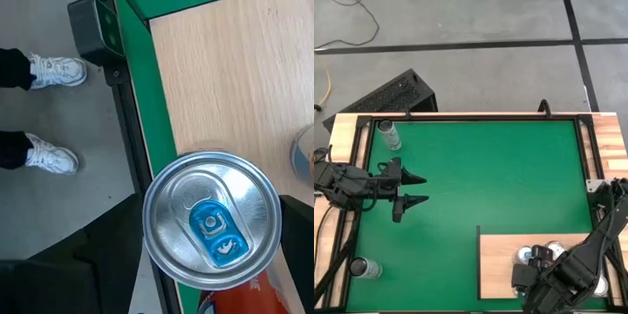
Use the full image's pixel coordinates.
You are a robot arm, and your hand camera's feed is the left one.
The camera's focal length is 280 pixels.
range to the red can at (213, 221) from gripper tips (centimeters): 2.3
